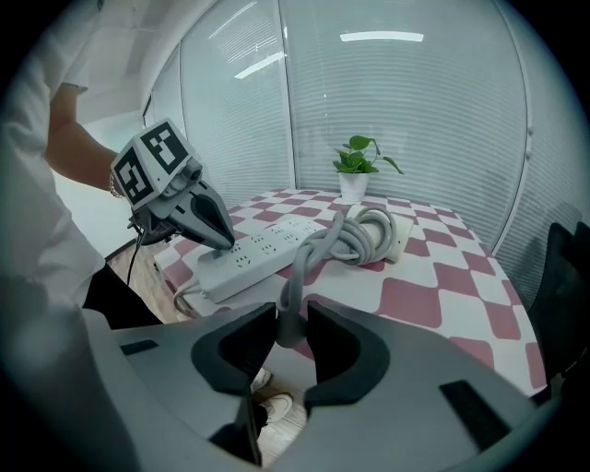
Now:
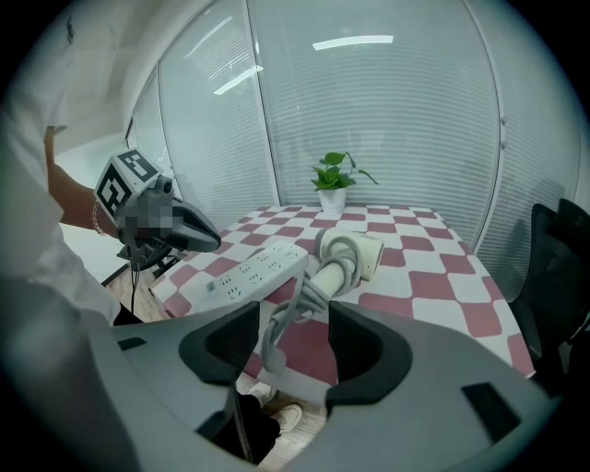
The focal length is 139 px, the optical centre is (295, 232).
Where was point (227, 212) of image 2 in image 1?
[239, 194]
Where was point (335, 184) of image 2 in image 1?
[358, 168]
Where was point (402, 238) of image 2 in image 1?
[424, 230]
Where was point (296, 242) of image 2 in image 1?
[314, 220]
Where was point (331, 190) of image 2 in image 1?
[353, 174]
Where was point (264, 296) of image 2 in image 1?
[276, 269]
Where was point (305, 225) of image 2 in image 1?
[323, 207]
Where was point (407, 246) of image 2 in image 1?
[430, 239]
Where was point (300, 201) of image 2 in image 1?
[317, 186]
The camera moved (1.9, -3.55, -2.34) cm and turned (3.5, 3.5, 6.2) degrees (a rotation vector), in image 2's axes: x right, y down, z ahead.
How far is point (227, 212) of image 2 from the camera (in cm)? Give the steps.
Same point in image 1: (239, 194)
Lens distortion: small
Corrected for the turn = (239, 194) rotated by (-3.5, -3.5, -6.2) degrees = (226, 209)
Shift in y = 209 - 212 = -3 px, too small to triangulate
Depth ≈ 95.2 cm
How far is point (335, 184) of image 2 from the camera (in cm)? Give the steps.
Same point in image 1: (358, 168)
Lens distortion: too large to triangulate
Depth ≈ 45.1 cm
